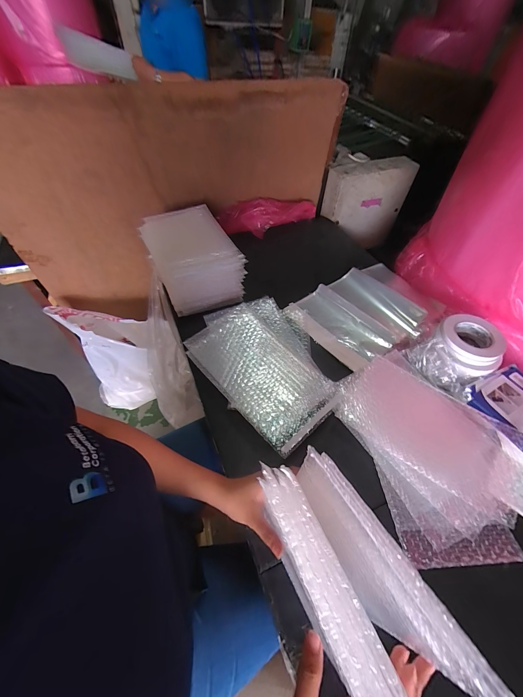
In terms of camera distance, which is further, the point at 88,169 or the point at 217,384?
the point at 88,169

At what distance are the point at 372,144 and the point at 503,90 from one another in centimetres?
53.8

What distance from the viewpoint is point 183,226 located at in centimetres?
78.9

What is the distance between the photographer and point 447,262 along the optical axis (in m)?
0.72

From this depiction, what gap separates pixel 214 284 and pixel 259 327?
171mm

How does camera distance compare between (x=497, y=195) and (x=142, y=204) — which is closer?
(x=497, y=195)

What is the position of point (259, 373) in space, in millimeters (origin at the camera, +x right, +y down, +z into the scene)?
(-5, 52, 577)

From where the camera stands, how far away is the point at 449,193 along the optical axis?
0.74m

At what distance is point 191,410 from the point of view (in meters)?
0.93

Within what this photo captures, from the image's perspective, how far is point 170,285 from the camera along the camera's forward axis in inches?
26.00

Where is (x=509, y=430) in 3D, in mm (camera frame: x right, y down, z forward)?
(470, 156, 518)

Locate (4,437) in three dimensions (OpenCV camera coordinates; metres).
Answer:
(-0.178, 0.061, 0.189)

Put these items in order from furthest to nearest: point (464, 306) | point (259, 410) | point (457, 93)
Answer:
point (457, 93) > point (464, 306) > point (259, 410)

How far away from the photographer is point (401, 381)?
58.2cm

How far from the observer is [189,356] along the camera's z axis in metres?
0.61

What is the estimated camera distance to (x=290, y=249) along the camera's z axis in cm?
96.1

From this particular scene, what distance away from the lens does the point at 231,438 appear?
550 mm

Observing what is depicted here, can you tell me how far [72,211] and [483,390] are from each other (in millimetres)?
1200

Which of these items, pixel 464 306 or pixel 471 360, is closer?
pixel 471 360

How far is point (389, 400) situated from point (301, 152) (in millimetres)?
882

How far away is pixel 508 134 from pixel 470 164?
4.03 inches

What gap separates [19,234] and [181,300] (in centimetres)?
58.7

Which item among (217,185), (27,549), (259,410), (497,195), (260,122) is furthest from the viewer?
(217,185)
